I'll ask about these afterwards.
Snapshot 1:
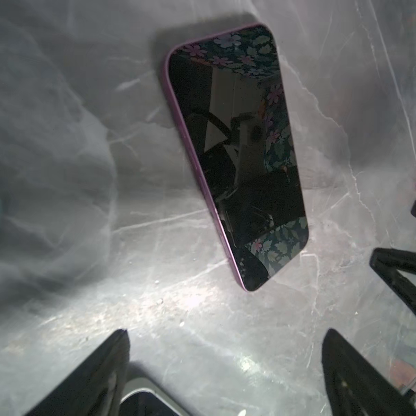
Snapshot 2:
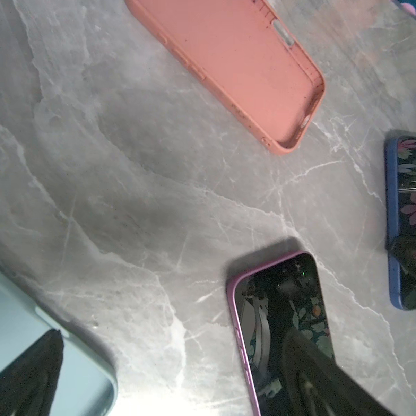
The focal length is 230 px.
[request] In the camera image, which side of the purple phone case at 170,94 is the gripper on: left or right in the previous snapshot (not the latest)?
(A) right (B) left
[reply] A
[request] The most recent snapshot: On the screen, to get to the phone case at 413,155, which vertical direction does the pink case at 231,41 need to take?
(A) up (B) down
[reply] B
